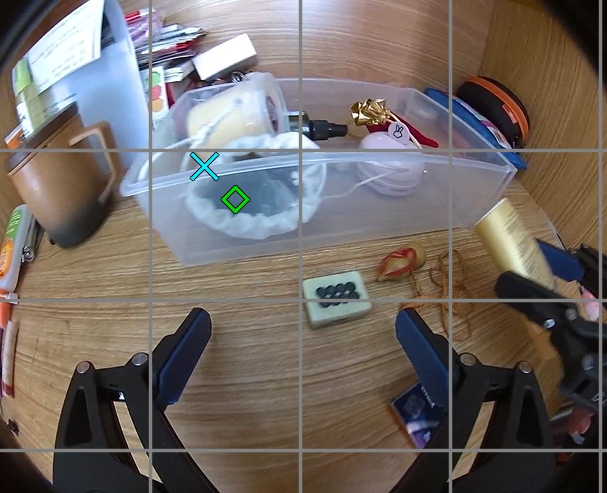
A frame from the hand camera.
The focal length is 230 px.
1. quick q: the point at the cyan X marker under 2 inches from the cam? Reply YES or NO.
NO
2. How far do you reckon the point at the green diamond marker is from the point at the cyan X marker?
1.1 inches
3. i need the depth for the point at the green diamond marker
4.2 inches
